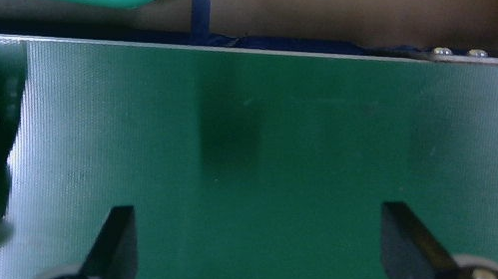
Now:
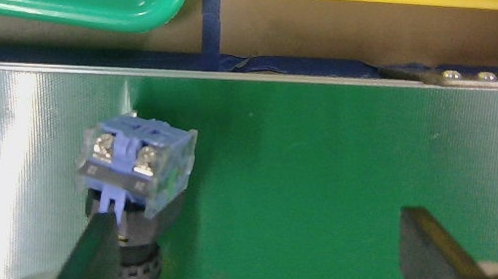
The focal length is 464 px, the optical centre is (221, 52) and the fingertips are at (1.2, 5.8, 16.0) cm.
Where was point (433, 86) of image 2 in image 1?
[424, 61]
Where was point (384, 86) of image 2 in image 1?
[375, 60]
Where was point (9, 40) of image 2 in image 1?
out of view
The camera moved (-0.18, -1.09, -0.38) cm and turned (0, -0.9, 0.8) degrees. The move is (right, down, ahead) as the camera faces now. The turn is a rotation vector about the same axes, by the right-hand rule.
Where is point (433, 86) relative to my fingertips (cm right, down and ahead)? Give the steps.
In image 1: (424, 61)
Lens distortion: small
With the camera's turn undone = (424, 61) rotated by (0, 0.9, -0.8) degrees = (433, 58)
Disparity in y = 58 - 86 = -28 px
Pixels from centre = 58 - 52 = 6 px
Depth = (focal length * move down - pixels from centre * move ahead) / disparity = (464 * (-1.09) - 6 * (-0.38)) / (-28) = (-505.76 - (-2.28)) / (-28) = -503.48 / (-28) = 18.0 cm
Right of the camera = (x - centre x) * depth / focal length = (433 - 221) * 18.0 / 464 = 8.2 cm
Down from the camera = (y - centre y) * depth / focal length = (86 - 52) * 18.0 / 464 = 1.3 cm
Offset = (right, down, depth) - fingertips = (8.2, 1.3, 18.0) - (1.2, 5.8, 16.0) = (7.0, -4.5, 2.0) cm
Between the fingers? no
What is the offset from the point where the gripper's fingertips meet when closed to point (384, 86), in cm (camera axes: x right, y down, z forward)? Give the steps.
In image 1: (375, 60)
Lens distortion: small
With the camera's turn undone = (375, 60) rotated by (0, 0.9, -0.8) degrees = (383, 58)
Disparity in y = 58 - 86 = -28 px
Pixels from centre = 58 - 52 = 6 px
Depth = (focal length * move down - pixels from centre * move ahead) / disparity = (464 * (-1.09) - 6 * (-0.38)) / (-28) = (-505.76 - (-2.28)) / (-28) = -503.48 / (-28) = 18.0 cm
Right of the camera = (x - centre x) * depth / focal length = (384 - 221) * 18.0 / 464 = 6.3 cm
Down from the camera = (y - centre y) * depth / focal length = (86 - 52) * 18.0 / 464 = 1.3 cm
Offset = (right, down, depth) - fingertips = (6.3, 1.3, 18.0) - (1.2, 5.8, 16.0) = (5.1, -4.5, 2.0) cm
Between the fingers? no
